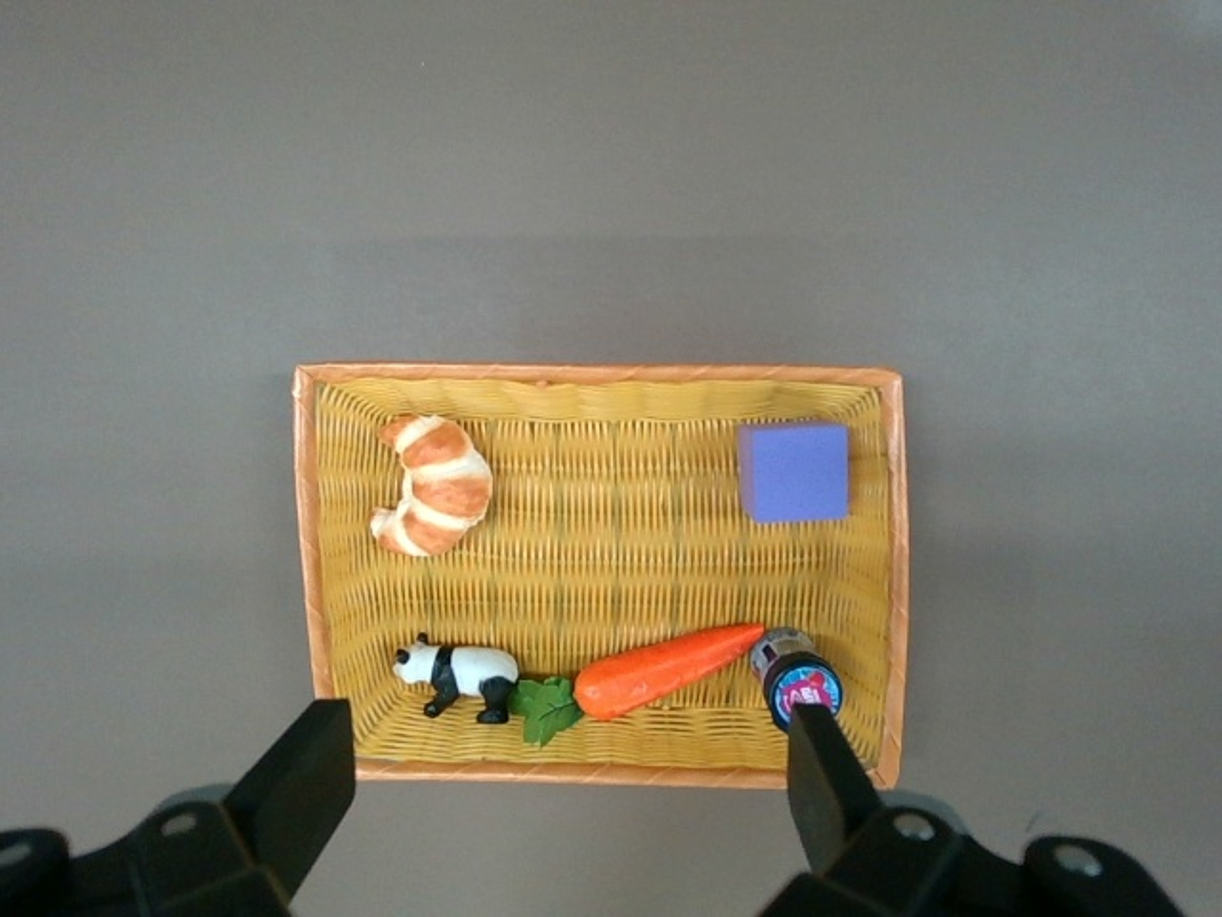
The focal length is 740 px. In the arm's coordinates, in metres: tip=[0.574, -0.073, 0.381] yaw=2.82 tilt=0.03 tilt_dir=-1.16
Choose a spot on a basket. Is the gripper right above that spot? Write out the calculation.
Basket: at (617, 543)
Going straight down, the gripper lands at: (614, 517)
Gap right in the picture ≈ 0.002 m
Gap up in the picture ≈ -0.019 m
Picture right, in the arm's axes = (cos(yaw), sin(yaw)) = (cos(2.82), sin(2.82)) = (-0.949, 0.316)
Picture up, in the arm's axes = (-sin(yaw), cos(yaw)) = (-0.316, -0.949)
Move = gap right × picture right + gap up × picture up = 0.002 × (-0.949, 0.316) + (-0.019) × (-0.316, -0.949) = (0.004, 0.019) m
New position = tip + move = (0.574, -0.073) + (0.004, 0.019) = (0.578, -0.054) m
Distance to move = √(0.004² + 0.019²) = 0.019 m
Lined up (within 0.02 m)? 0.019 < 0.02, so yes
